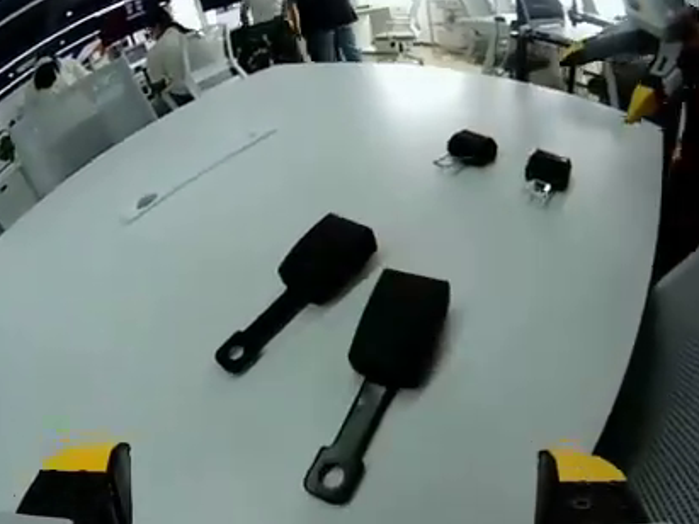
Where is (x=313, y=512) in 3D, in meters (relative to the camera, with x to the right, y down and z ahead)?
(-0.019, 0.148, 0.175)

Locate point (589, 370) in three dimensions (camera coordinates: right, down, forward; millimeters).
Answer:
(169, 73, 204)

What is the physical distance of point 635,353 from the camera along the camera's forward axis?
0.207 meters

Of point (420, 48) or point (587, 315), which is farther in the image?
point (420, 48)

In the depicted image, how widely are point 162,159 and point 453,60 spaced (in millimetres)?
3488

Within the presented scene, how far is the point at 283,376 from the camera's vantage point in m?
0.251

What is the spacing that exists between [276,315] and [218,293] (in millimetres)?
84

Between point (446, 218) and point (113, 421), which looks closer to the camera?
point (113, 421)

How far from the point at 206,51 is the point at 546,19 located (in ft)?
7.103

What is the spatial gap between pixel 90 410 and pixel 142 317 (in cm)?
11.4

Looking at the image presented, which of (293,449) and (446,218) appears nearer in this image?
(293,449)

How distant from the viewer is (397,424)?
0.210 metres

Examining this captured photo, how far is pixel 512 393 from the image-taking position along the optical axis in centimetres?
20.8

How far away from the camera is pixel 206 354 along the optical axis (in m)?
0.278

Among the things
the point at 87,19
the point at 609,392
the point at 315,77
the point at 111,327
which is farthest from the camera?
the point at 87,19

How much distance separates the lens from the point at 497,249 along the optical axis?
12.02 inches

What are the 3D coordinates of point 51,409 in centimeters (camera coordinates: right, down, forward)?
(-30.3, 14.9, 25.2)

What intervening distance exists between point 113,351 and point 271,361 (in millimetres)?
182

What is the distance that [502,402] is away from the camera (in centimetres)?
20.6

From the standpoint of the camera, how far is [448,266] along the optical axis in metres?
0.302

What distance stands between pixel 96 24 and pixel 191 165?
446.5 centimetres

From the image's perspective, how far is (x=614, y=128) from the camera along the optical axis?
456 millimetres

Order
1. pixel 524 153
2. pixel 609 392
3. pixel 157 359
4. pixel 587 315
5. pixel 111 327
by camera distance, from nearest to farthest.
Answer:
pixel 609 392, pixel 587 315, pixel 157 359, pixel 111 327, pixel 524 153
